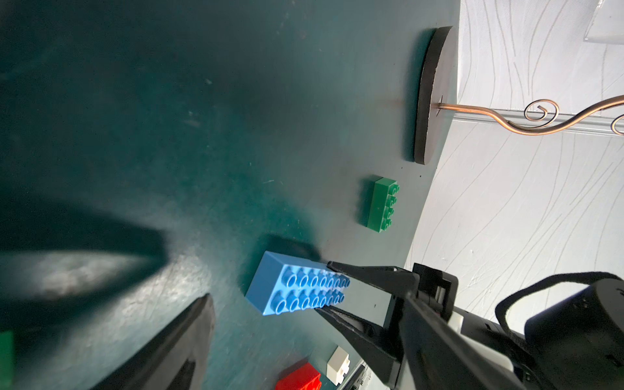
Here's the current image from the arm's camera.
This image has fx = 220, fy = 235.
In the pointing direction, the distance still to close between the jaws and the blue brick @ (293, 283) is 3.9 cm.
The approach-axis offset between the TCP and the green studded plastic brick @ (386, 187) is 17.7 cm.
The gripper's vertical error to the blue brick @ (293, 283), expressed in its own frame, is 2.7 cm down.
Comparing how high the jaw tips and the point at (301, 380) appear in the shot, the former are higher.
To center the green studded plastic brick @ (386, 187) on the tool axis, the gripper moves 9.5 cm right and 3.0 cm down.
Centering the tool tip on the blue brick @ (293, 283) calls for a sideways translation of 1.0 cm left.
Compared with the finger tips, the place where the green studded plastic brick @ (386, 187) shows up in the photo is higher.
